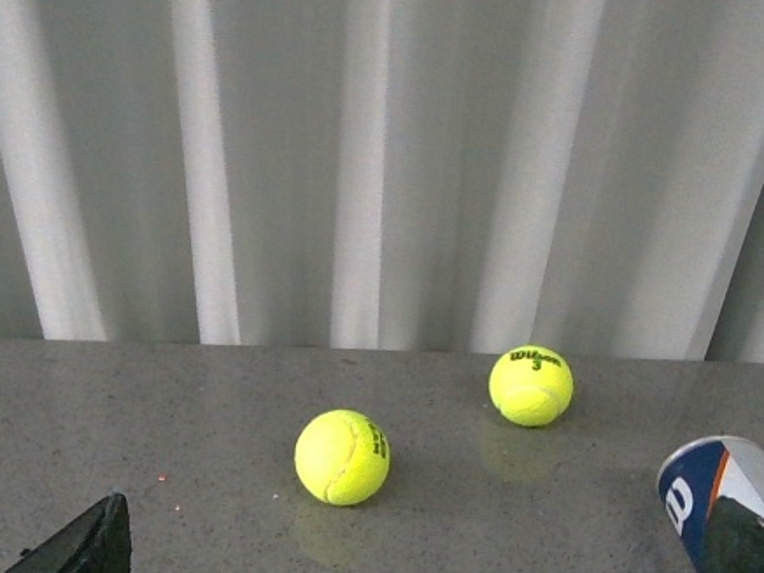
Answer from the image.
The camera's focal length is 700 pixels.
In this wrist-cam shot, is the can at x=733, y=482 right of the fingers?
Yep

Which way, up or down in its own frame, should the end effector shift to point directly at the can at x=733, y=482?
You'd move down.

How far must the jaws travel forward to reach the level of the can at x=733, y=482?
9 in in the pointing direction.

